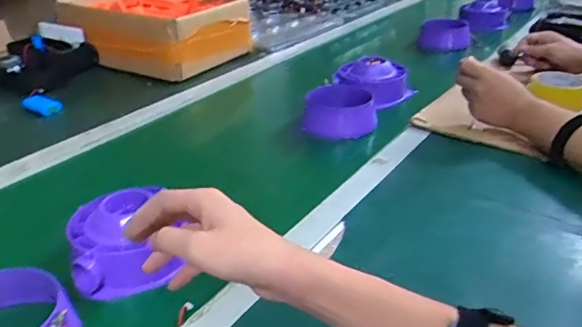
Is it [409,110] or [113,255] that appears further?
[409,110]

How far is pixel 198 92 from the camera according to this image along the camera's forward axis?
3.446ft

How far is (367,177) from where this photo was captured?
28.62 inches

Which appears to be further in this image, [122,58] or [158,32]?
[122,58]

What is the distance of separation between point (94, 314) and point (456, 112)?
59.7 cm

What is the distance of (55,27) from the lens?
3.863ft

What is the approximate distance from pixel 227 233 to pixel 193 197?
41mm

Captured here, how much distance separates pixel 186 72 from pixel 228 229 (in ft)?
2.452

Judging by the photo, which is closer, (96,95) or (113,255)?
(113,255)

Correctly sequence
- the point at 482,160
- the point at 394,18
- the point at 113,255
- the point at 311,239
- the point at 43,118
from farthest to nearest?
1. the point at 394,18
2. the point at 43,118
3. the point at 482,160
4. the point at 311,239
5. the point at 113,255

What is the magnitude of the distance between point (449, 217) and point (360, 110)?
0.857ft

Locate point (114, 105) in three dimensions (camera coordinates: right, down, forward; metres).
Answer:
(-0.356, -0.117, 1.058)

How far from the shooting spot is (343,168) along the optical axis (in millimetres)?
851

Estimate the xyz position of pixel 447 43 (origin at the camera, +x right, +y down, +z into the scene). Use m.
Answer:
(0.365, -0.281, 1.226)

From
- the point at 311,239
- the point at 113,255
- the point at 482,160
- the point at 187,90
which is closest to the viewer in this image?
the point at 113,255

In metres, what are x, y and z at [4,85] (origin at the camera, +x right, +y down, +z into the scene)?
(-0.548, -0.149, 1.005)

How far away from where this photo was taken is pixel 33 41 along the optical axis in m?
1.115

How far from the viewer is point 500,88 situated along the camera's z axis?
2.505 ft

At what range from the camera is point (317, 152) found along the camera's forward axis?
0.854 meters

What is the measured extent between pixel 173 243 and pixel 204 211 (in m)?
0.032

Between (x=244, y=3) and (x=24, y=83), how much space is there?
1.568ft

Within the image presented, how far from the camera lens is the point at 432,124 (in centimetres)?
83.3

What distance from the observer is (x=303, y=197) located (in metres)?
0.875
